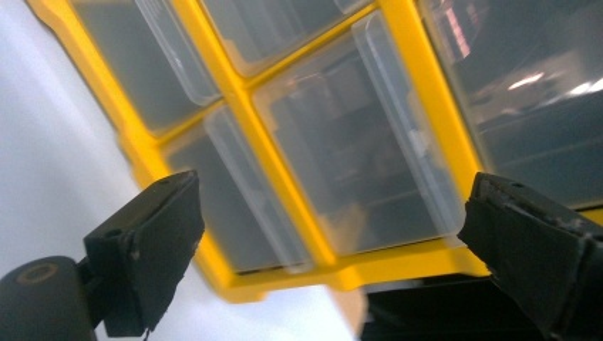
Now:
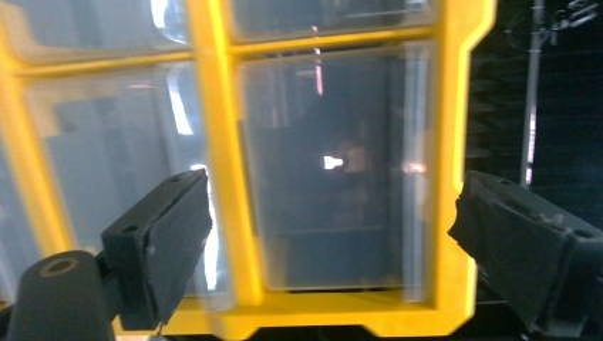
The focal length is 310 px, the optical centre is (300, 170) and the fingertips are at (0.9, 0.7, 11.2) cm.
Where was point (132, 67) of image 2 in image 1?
[330, 42]
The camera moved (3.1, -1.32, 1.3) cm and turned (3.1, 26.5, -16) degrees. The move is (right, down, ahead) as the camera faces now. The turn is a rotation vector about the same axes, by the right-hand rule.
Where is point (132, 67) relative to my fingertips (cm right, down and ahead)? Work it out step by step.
In image 1: (330, 42)
Lens distortion: small
Corrected for the turn = (330, 42) rotated by (-3.1, -26.5, 16) degrees = (218, 50)
Disparity in x = 218 − 132 = 86 px
Pixels from centre = 218 − 300 = -82 px
Depth = (focal length × move right − pixels from centre × move ahead) ÷ disparity = (310 × 3.1 − (-82) × 1.3) ÷ 86 = (961 − (-106.6)) ÷ 86 = 1067.6 ÷ 86 = 12.4 cm
Right of the camera = (x − centre x) × depth ÷ focal length = (132 − 300) × 12.4 ÷ 310 = -6.7 cm
Down from the camera = (y − centre y) × depth ÷ focal length = (67 − 170) × 12.4 ÷ 310 = -4.1 cm
From the fingertips = (right, down, depth) − fingertips = (-6.7, -4.1, 12.4) − (0.9, 0.7, 11.2) = (-7.6, -4.8, 1.2) cm
Would the fingertips close on that exact spot? no
